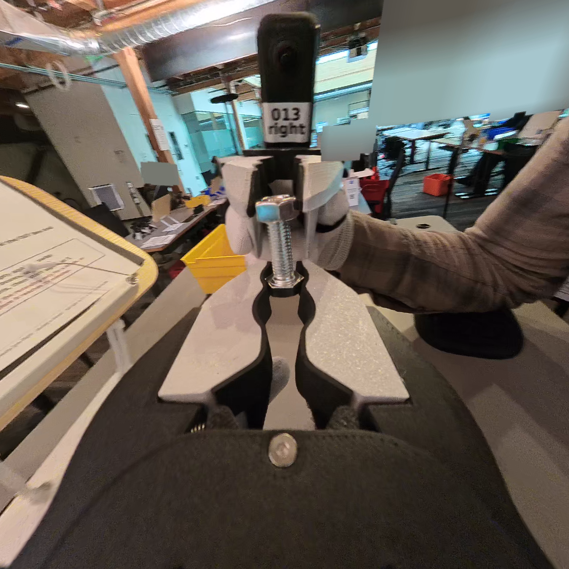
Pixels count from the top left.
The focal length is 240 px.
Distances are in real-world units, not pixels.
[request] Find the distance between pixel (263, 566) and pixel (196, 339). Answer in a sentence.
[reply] It's about 0.056 m.
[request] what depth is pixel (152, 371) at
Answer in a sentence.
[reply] Pixel (152, 371) sits about 0.069 m away.
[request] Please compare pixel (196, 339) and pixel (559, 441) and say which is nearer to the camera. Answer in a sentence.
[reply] Pixel (196, 339) is in front.
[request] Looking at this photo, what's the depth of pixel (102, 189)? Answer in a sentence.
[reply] I'd say 3.008 m.
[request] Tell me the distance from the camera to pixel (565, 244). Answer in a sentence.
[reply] I'd estimate 0.258 m.
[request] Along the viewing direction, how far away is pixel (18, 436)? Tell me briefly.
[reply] Roughly 1.629 m from the viewpoint.
